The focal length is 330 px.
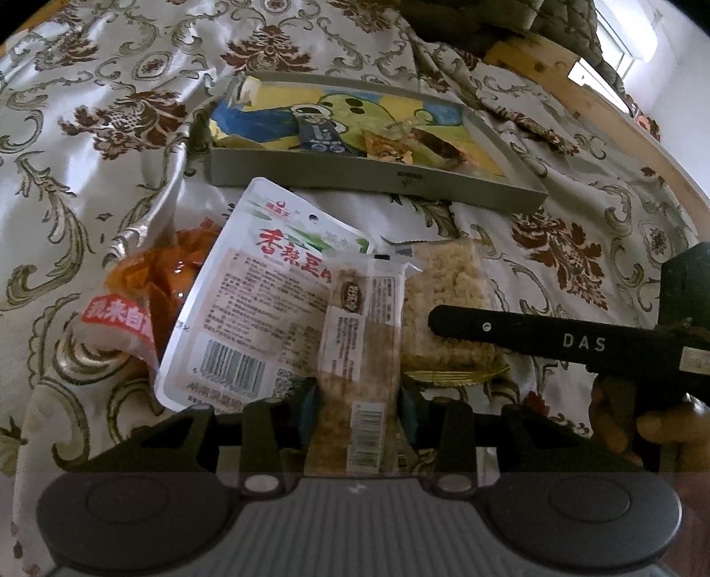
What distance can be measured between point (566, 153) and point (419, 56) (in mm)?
418

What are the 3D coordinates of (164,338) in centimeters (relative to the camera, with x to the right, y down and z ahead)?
(-8.9, 1.4, 13.1)

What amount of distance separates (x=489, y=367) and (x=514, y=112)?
509 millimetres

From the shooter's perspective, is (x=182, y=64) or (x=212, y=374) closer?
(x=212, y=374)

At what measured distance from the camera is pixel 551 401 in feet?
0.702

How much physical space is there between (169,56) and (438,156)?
0.431m

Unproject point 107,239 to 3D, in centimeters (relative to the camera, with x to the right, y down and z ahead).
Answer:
(-16.7, -4.6, 16.8)

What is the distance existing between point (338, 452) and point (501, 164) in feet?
1.359

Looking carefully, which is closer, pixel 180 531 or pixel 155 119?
pixel 180 531

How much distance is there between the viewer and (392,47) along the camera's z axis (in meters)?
0.543

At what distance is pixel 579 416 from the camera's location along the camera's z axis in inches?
8.48

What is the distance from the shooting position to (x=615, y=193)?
331mm

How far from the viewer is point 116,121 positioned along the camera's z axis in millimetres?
217

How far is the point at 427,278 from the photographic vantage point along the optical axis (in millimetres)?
194

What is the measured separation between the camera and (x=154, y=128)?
0.819 feet

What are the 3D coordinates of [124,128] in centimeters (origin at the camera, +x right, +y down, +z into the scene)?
(-23.2, -17.8, 22.7)

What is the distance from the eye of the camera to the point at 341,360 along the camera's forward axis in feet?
0.452

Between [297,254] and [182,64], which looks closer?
[297,254]

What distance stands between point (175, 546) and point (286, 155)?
0.821 ft

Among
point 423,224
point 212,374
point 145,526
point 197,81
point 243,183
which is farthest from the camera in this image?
point 197,81

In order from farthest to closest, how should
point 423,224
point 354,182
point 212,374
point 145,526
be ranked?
1. point 423,224
2. point 354,182
3. point 212,374
4. point 145,526

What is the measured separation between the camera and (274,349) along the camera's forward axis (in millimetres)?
155

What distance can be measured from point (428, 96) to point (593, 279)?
358 millimetres
